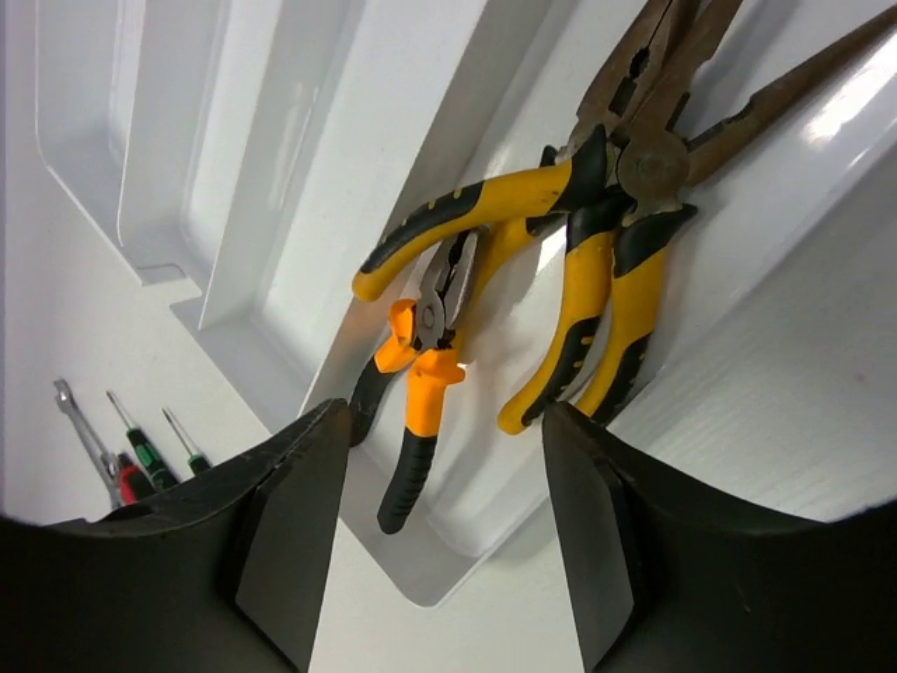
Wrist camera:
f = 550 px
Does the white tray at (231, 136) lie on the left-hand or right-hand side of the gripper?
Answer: left
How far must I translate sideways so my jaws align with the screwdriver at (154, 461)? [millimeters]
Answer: Approximately 233 mm left.
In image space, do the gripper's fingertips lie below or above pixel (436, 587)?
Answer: The gripper's fingertips appear above pixel (436, 587) in the picture.
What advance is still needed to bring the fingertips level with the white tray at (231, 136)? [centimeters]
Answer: 17.8 cm more.
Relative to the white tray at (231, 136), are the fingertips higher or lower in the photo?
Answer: In the photo, the fingertips appear lower than the white tray at (231, 136).
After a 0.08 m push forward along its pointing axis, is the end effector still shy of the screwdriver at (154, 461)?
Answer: Yes.
